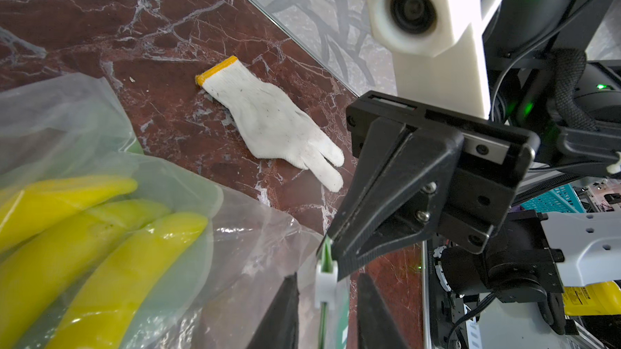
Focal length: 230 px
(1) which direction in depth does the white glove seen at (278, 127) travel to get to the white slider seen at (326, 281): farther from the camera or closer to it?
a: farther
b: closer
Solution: b
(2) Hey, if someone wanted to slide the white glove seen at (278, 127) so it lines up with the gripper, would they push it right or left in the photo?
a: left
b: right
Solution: b
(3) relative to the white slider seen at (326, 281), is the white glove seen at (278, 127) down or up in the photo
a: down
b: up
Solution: b
